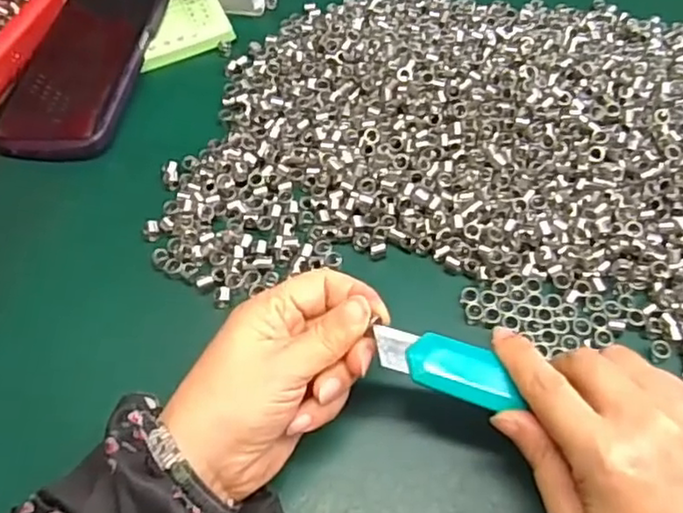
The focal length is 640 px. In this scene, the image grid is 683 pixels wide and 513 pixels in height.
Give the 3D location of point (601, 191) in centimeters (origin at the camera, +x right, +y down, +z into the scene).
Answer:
(16.1, -4.0, 37.7)

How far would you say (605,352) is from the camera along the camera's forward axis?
0.276m

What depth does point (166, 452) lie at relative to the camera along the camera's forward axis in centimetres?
27.4

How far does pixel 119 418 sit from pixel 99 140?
234 mm

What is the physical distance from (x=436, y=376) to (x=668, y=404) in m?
0.098

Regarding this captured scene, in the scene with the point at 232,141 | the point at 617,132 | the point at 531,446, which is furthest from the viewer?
the point at 232,141

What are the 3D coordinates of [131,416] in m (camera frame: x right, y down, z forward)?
(-0.084, 0.064, 0.283)

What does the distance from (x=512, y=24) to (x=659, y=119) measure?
0.472 ft

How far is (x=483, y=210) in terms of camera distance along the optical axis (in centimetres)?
37.9

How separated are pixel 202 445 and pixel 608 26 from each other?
41.1 centimetres

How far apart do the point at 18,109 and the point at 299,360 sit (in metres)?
0.316

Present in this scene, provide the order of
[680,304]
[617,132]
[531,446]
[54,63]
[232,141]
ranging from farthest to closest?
[54,63] > [232,141] > [617,132] > [680,304] > [531,446]

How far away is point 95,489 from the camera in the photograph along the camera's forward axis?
0.888 ft

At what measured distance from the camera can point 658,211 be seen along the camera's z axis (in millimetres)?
367

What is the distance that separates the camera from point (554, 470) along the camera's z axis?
0.861 feet

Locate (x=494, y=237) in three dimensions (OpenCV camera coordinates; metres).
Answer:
(0.091, -0.012, 0.372)

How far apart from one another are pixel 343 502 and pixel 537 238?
17.6 cm

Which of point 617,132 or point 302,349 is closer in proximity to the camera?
point 302,349

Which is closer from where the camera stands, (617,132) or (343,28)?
(617,132)

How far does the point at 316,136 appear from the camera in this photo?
1.402ft

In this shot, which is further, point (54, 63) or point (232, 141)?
point (54, 63)

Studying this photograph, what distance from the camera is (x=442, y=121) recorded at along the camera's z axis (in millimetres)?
419

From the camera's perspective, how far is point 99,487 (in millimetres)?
270
